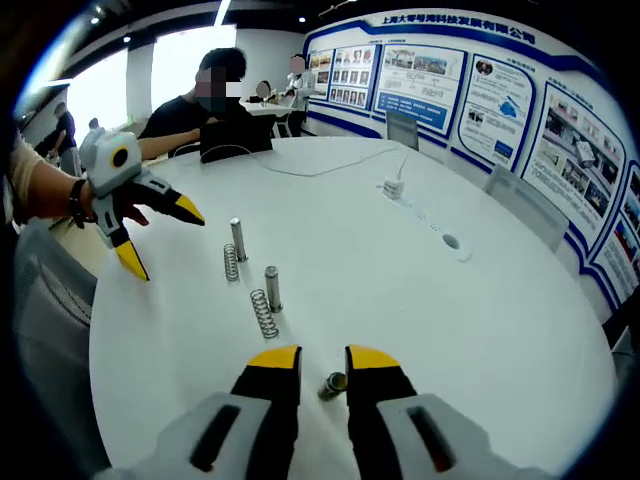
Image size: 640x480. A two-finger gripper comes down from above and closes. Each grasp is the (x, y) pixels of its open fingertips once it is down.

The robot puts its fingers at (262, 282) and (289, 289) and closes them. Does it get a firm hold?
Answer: Yes

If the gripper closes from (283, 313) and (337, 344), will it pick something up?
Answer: No

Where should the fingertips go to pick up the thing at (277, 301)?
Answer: [[248, 280], [300, 304]]

